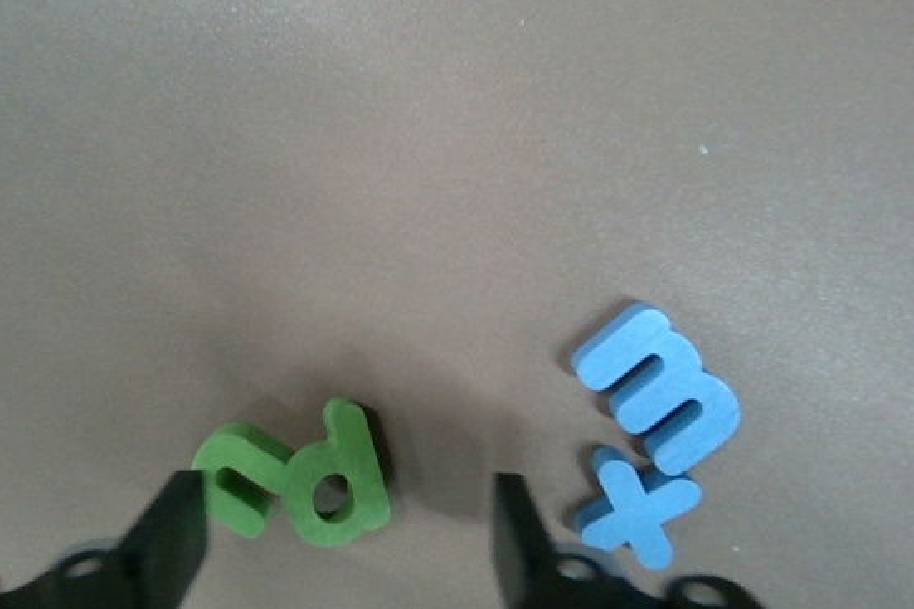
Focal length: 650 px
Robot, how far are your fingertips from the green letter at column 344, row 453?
1.0 in
